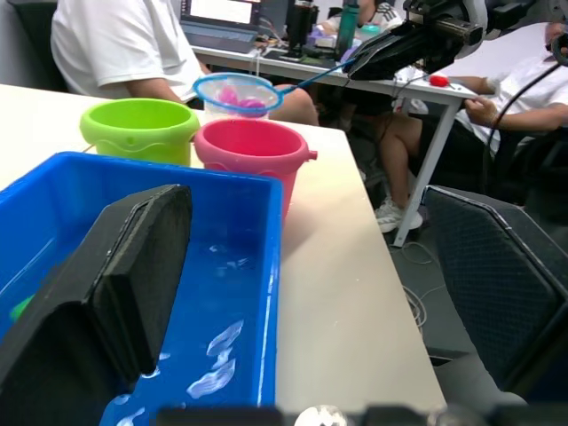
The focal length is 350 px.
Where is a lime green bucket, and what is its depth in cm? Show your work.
Location: (146, 135)
Edges: (80, 121), (193, 135)
Apparent size = √((193 - 80)² + (135 - 121)²) = 114 px
Actual size ≈ 10.5 cm
Depth = focal length × actual size / apparent size = 350 × 10.5 / 114 = 32.2 cm
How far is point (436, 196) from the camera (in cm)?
9.2
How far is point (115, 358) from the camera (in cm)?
6.1
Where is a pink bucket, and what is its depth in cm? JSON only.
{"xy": [255, 146], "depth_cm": 38.9}
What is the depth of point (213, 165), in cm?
31.3
